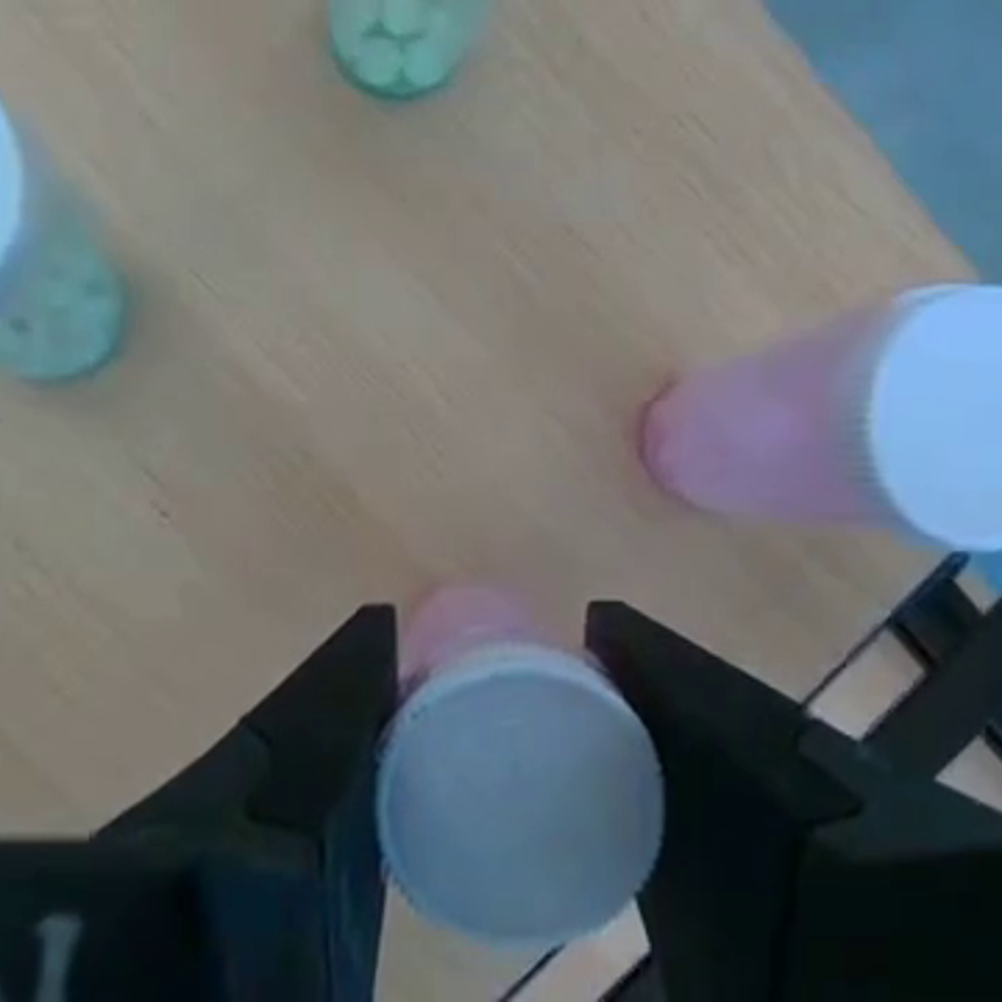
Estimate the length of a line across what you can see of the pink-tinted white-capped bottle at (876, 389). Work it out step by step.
Real size ≈ 2.2 cm
Edges: (876, 307), (876, 524)
Apparent size = 524 − 307 = 217 px
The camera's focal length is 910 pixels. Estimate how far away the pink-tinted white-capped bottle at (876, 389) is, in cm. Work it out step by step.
Distance = focal length × real size ÷ apparent size = 910 × 2.2 ÷ 217 = 9.2 cm
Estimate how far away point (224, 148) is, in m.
0.138
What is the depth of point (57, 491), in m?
0.136
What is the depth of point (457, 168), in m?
0.142
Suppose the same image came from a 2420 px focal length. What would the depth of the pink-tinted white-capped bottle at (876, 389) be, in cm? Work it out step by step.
Distance = focal length × real size ÷ apparent size = 2420 × 2.2 ÷ 217 = 24.5 cm
